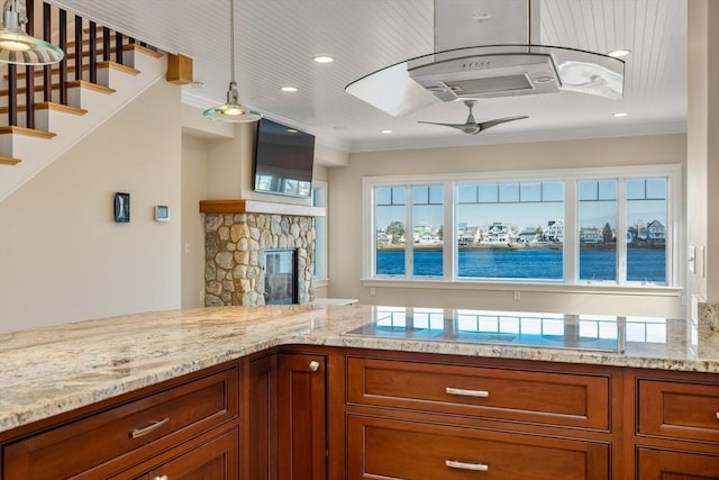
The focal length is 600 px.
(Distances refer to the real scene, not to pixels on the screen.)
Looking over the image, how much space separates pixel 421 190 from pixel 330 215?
135 centimetres

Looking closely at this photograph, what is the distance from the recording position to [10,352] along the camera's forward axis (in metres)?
1.89

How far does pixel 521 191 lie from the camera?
25.4ft

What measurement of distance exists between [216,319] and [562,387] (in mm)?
1472

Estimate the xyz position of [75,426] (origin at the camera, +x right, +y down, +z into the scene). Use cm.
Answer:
(-68, 44, 143)

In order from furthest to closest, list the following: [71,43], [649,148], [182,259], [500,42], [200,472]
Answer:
[649,148]
[182,259]
[71,43]
[500,42]
[200,472]

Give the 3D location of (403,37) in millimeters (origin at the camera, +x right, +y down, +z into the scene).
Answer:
(295, -1342, 3975)

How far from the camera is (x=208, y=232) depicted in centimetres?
625

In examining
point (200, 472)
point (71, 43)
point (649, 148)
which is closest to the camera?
point (200, 472)

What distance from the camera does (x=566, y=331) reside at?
7.64ft

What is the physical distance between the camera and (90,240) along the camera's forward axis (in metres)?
3.88

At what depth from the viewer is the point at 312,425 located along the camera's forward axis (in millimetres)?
2275

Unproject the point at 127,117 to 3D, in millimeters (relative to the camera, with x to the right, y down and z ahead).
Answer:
(-1598, -843, 4125)

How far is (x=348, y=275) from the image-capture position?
853 centimetres

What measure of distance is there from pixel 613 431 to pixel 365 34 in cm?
291

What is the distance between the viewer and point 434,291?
809cm

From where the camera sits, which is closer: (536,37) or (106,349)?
(106,349)

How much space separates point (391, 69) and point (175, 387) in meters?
1.49

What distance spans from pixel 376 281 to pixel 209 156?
313 centimetres

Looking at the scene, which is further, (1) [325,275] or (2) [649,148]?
(1) [325,275]

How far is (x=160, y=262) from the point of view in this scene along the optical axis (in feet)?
14.6

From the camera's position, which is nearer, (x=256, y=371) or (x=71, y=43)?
(x=256, y=371)

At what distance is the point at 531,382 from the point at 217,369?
104 centimetres
